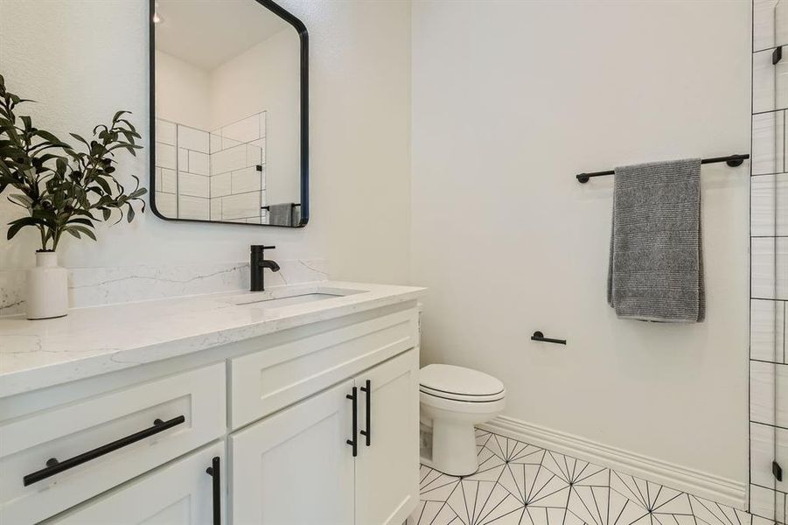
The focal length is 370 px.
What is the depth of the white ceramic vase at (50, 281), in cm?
83.8
